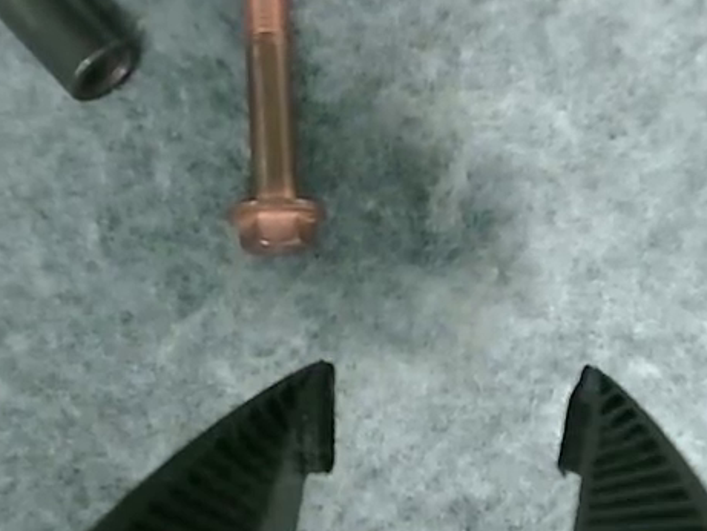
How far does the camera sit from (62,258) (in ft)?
0.500

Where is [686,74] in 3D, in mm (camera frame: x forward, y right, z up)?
(160, 79, 45)

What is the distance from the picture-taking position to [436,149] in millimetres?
156

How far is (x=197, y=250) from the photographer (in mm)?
154

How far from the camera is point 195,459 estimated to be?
3.98 inches

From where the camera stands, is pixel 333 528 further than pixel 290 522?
Yes

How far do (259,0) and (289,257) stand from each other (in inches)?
2.18

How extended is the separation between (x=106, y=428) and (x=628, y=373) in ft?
0.381

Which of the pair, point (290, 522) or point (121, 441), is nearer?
point (290, 522)

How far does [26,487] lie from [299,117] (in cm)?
9.8

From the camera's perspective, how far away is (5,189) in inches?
5.99

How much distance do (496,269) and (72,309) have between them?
9.3 cm

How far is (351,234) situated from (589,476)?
0.248 ft

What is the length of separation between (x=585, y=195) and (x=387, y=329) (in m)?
0.055

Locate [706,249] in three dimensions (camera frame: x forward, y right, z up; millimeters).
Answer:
(158, 82, 4)

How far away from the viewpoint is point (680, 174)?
159 mm

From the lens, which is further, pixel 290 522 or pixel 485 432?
pixel 485 432

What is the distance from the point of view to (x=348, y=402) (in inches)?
6.05

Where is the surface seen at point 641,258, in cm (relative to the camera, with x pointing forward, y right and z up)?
(15.8, 6.7, 0.2)

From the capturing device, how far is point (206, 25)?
15.5 centimetres

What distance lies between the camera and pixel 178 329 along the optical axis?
15.3cm
